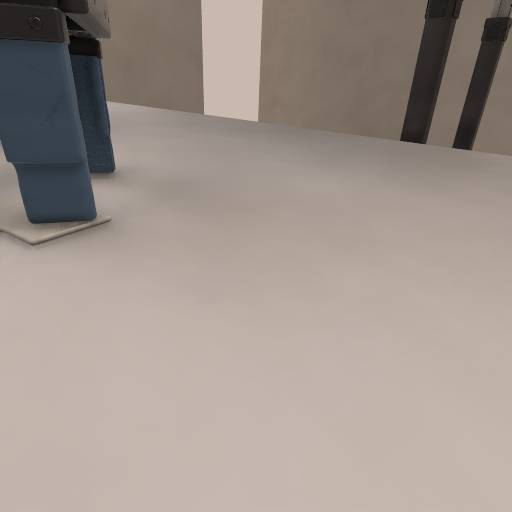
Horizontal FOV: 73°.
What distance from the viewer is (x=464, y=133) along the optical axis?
1.055m

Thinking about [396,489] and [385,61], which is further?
[385,61]

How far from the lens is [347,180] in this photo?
10.82 inches

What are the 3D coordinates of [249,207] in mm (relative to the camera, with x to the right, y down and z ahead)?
(-4, -29, 205)

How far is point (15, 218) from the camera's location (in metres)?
0.167

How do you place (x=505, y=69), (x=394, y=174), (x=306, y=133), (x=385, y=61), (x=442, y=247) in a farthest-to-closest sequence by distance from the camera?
1. (x=385, y=61)
2. (x=505, y=69)
3. (x=306, y=133)
4. (x=394, y=174)
5. (x=442, y=247)

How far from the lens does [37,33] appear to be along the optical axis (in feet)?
0.416

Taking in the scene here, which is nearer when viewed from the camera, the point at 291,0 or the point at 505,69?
the point at 505,69

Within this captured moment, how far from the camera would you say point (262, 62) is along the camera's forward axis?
421.7 centimetres

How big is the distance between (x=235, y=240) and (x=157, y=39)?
10.730 ft

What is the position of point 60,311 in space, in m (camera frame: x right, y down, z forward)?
(-0.061, 0.017, 0.108)

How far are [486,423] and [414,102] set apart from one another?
826 millimetres

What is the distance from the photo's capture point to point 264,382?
0.085 m

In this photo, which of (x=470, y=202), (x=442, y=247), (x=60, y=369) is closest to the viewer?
(x=60, y=369)

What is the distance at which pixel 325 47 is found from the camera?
3607 mm

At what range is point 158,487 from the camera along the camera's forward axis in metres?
0.062

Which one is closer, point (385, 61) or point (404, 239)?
point (404, 239)

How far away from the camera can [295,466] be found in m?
0.067

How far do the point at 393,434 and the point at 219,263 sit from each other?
87mm

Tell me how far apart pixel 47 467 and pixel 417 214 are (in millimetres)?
205

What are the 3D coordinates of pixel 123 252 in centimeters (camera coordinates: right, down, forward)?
(-5.6, -0.1, 14.6)

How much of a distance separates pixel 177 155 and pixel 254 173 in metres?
0.099

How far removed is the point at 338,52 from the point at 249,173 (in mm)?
3903
